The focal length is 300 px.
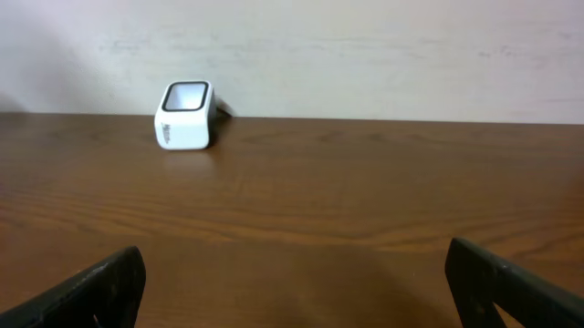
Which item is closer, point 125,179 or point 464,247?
point 464,247

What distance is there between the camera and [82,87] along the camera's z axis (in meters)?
0.632

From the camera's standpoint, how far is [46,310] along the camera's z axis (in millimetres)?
62

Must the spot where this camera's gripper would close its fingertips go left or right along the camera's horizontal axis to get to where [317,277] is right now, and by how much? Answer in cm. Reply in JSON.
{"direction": "right", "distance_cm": 2.7}

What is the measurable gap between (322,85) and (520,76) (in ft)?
1.188

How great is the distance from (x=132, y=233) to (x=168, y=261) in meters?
0.070

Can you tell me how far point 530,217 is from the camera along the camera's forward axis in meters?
0.344

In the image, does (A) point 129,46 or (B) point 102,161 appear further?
(A) point 129,46

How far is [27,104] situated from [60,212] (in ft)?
1.523

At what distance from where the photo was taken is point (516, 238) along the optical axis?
0.317 meters

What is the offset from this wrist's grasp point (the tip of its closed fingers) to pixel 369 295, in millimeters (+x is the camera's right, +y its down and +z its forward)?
(72, 85, 170)

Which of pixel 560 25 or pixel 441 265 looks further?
pixel 560 25

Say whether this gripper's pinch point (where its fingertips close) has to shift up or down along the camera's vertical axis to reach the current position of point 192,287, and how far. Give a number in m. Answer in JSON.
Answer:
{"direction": "down", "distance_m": 0.082}

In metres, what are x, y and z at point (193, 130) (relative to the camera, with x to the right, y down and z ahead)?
(-0.156, -0.052, 0.484)

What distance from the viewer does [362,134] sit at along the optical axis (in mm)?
542

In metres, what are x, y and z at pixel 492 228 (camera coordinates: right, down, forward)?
(0.229, 0.074, 0.331)

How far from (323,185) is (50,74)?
0.633 m

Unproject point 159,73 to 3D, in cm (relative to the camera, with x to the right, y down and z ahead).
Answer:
(-26.5, -18.2, 59.9)

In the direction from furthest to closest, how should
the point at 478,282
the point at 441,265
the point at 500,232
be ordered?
the point at 500,232 → the point at 441,265 → the point at 478,282

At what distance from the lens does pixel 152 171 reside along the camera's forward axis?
0.452 m

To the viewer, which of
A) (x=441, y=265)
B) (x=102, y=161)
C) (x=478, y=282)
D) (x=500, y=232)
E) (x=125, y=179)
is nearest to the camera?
(x=478, y=282)

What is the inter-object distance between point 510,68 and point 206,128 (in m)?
0.551

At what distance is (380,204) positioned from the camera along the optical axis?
0.372 m

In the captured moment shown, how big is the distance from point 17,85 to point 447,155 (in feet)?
2.888

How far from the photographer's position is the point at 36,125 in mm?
617

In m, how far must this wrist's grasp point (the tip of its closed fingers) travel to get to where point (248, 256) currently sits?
0.225

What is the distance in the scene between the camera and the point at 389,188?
1.312ft
